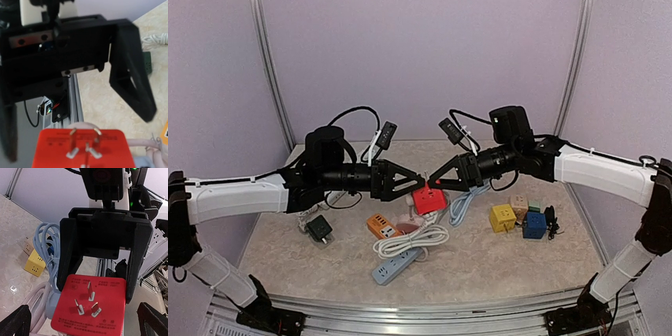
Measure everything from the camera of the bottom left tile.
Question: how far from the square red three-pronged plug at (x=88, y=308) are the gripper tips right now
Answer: 0.5 centimeters

